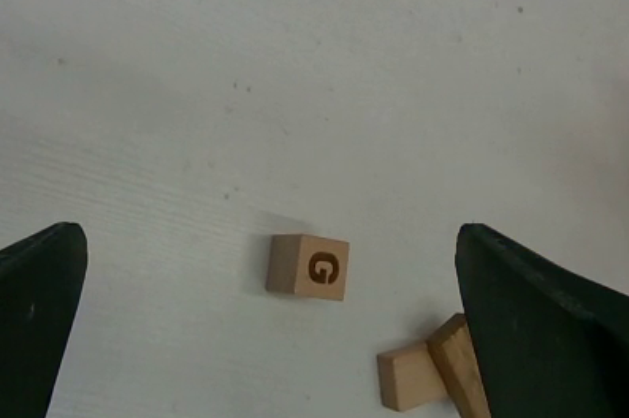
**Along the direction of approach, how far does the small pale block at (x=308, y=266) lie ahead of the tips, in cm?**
8.6

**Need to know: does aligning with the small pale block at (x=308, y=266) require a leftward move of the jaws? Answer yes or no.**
No.

